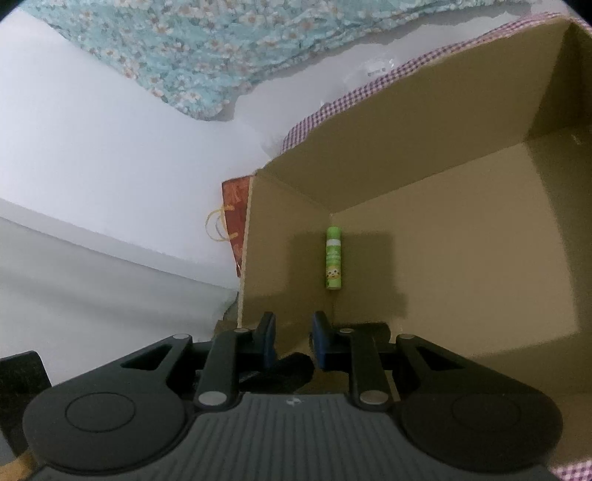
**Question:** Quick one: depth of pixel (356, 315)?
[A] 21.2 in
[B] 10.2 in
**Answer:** B

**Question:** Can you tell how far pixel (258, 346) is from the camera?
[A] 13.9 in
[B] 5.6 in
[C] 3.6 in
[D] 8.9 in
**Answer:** C

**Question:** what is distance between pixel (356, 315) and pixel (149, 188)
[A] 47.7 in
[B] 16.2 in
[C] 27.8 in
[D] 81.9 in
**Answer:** C

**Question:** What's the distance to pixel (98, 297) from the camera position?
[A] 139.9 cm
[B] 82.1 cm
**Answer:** B

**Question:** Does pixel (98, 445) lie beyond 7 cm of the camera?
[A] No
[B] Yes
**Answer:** A

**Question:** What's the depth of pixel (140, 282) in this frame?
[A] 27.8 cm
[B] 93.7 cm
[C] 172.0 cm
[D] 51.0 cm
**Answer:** B

